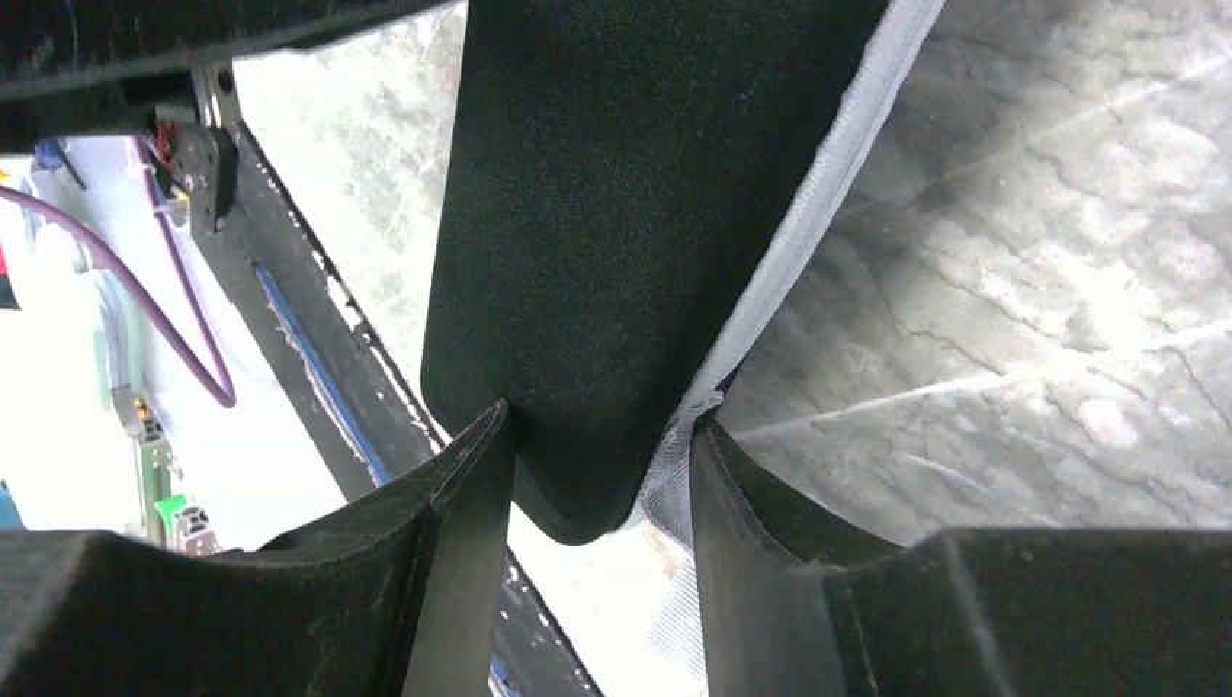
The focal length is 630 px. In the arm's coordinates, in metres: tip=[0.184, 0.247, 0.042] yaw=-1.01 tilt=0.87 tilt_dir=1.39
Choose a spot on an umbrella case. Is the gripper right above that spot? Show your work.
Umbrella case: at (641, 218)
Where the gripper would land: (603, 424)
Gap right in the picture ≈ 0.026 m
Gap up in the picture ≈ 0.052 m
Picture right, in the arm's axes = (cos(yaw), sin(yaw)) = (cos(-1.01), sin(-1.01)) = (0.532, -0.847)
Picture up, in the arm's axes = (-sin(yaw), cos(yaw)) = (0.847, 0.532)
Move = gap right × picture right + gap up × picture up = 0.026 × (0.532, -0.847) + 0.052 × (0.847, 0.532) = (0.058, 0.006) m
Goal = tip + move = (0.184, 0.247) + (0.058, 0.006) = (0.242, 0.253) m
Length of the move = √(0.058² + 0.006²) = 0.058 m
Lined up (within 0.02 m)? 0.058 ≥ 0.02, so no
